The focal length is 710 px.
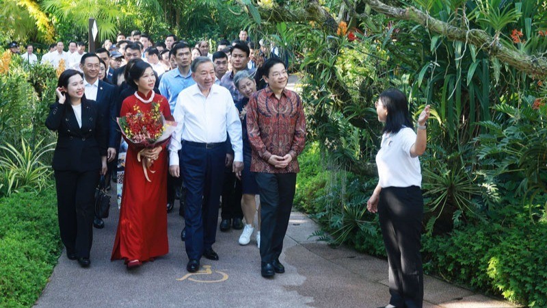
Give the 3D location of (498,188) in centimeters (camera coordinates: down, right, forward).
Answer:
(33, 213, 666)

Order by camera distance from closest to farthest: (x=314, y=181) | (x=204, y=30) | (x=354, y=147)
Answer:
(x=354, y=147)
(x=314, y=181)
(x=204, y=30)

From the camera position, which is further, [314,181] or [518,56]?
[314,181]

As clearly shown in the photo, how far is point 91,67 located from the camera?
338 inches

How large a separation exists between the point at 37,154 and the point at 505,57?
677 centimetres

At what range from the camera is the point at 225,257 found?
7.63 metres

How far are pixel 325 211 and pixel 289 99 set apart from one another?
216 cm

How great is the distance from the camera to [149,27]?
2878 cm

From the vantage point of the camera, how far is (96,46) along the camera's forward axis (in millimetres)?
13141

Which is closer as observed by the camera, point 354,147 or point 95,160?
point 95,160

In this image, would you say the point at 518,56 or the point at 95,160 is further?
the point at 95,160

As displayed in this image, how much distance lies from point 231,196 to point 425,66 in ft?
10.9

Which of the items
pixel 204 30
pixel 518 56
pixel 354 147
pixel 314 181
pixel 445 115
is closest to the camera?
pixel 518 56

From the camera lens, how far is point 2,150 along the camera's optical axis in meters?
9.70

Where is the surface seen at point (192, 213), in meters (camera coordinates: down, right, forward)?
(0.61, -0.82, 7.14)

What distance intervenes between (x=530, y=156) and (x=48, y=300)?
4280 mm

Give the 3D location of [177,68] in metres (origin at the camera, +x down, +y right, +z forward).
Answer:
(-1.12, -1.26, 9.26)

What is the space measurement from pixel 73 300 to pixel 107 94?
3229mm

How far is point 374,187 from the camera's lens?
26.3ft

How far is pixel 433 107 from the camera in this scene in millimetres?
6816

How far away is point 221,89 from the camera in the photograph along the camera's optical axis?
746 cm

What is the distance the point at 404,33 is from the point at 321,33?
0.89m

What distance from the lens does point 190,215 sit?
23.5 ft
